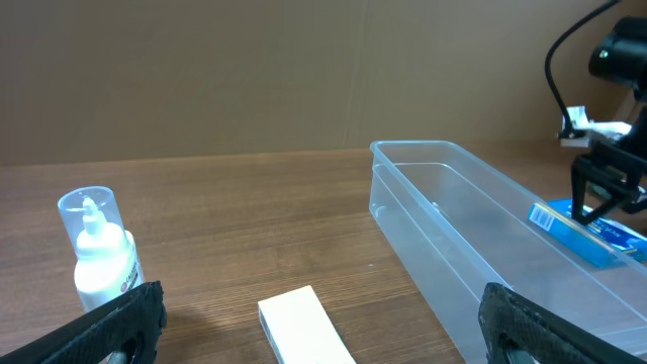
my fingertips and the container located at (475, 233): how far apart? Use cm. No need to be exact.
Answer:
39
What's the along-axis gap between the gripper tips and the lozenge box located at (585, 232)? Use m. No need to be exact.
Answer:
0.17
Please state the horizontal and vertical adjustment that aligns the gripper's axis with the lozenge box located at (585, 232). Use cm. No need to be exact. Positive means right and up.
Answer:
24, -10
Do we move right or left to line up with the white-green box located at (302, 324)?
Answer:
left
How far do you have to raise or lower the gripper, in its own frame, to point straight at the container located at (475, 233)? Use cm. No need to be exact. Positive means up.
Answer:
-18
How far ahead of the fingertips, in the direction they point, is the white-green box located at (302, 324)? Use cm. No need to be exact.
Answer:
12
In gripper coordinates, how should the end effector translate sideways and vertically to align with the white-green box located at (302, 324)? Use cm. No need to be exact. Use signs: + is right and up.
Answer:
-2, -15
